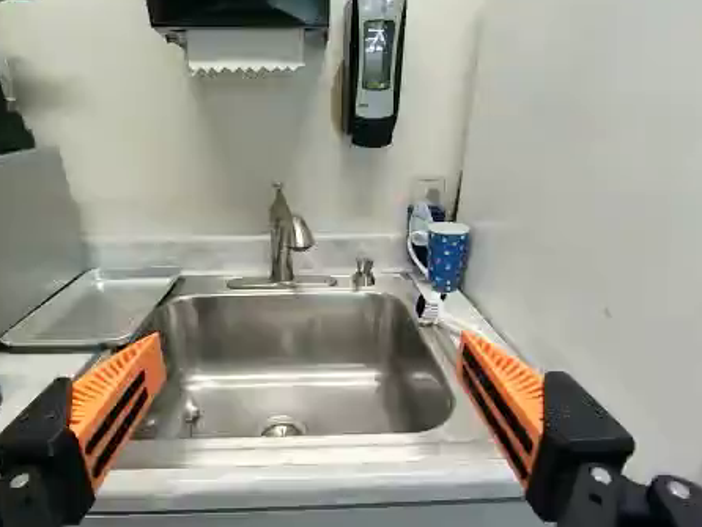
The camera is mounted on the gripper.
need distance the blue mug near (449, 257) to the microwave near (43, 227)
A) 84.1 centimeters B) 124.4 centimeters
=> A
How far is the microwave near (43, 227) from me, looking through this camera?
A) 32.6 centimeters B) 69.0 centimeters
=> B
Distance of the refrigerator near (624, 148) from the lens?
A) 45.0 centimeters B) 76.9 centimeters
=> A
From point (534, 431), how far is the refrigerator near (624, 148)?
A) 20.4 centimeters B) 30.1 centimeters C) 65.1 centimeters D) 44.2 centimeters
=> D
Please tell me the depth of the blue mug near (449, 257) as seen from the camera.
A) 300.3 centimeters B) 83.1 centimeters C) 157.9 centimeters
=> B
Along the viewing direction, how far away is point (679, 460)?
A) 75.8 centimeters B) 148.2 centimeters C) 38.8 centimeters D) 289.9 centimeters
=> C
Would point (499, 252) be more than 40 centimeters from the camera in this shot?
A) Yes B) No
=> A
What depth would a depth sensor at the camera report for point (556, 383)?
A) 45.0 centimeters B) 80.0 centimeters C) 14.3 centimeters D) 25.4 centimeters
=> C
